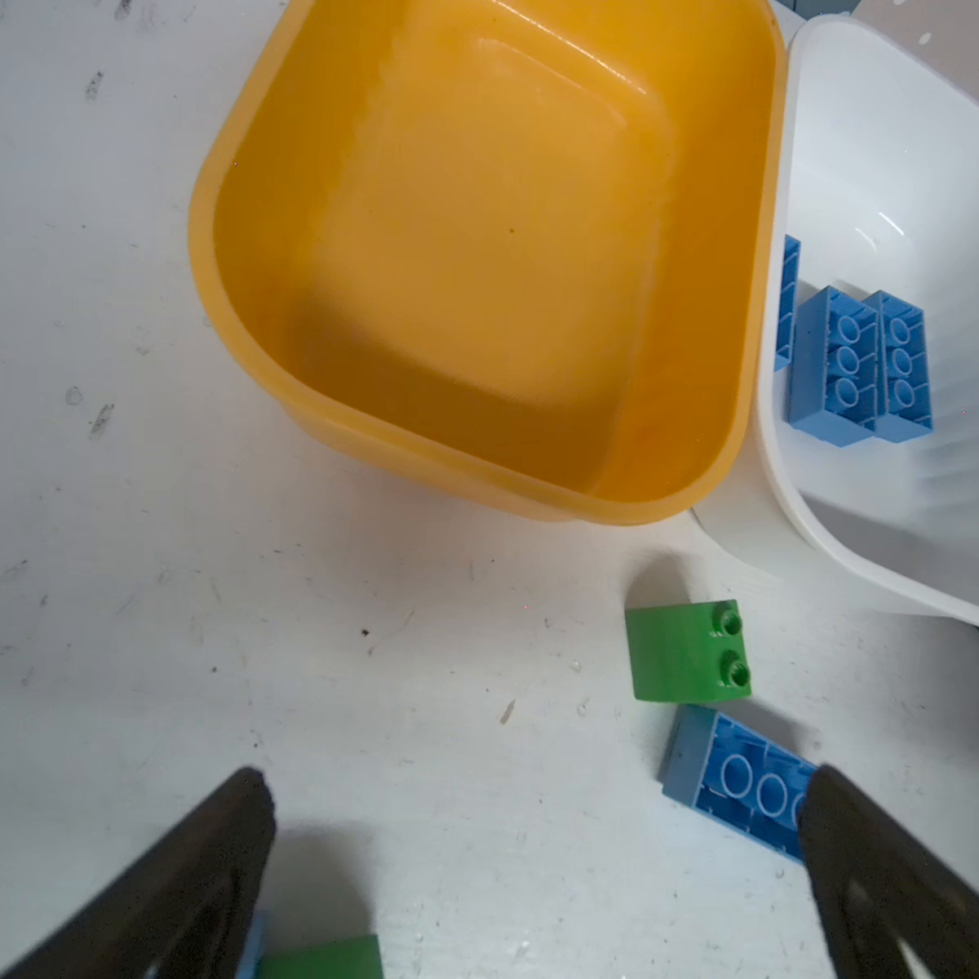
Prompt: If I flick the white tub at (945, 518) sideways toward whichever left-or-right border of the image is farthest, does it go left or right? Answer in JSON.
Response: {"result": "left"}

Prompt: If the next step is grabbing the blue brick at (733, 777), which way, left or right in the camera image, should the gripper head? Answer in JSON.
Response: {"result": "right"}

